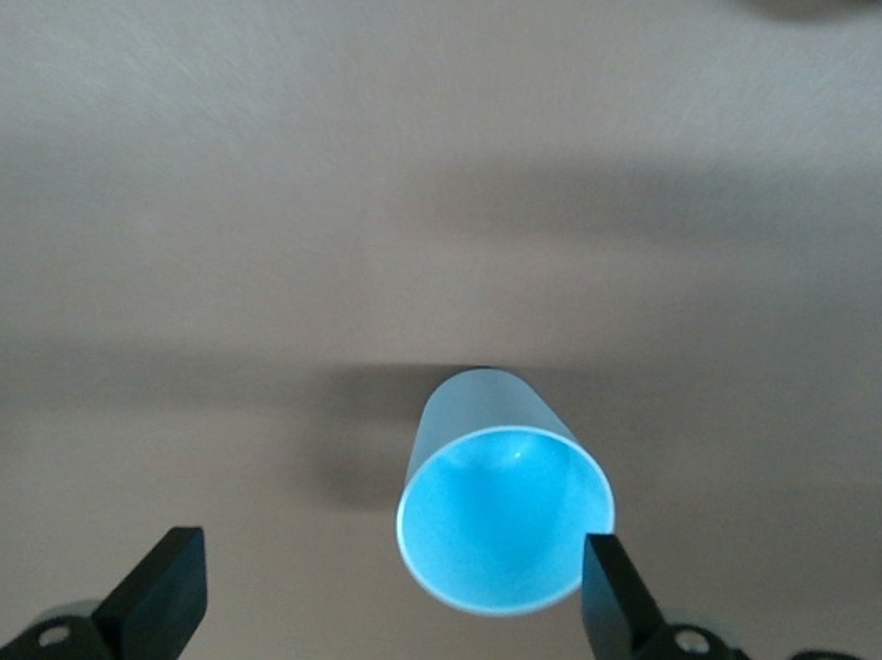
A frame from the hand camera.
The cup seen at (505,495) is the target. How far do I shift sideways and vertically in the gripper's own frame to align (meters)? Go 0.042 metres right and 0.027 metres down.
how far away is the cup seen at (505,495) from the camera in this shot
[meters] It's roughly 0.294 metres from the lens.
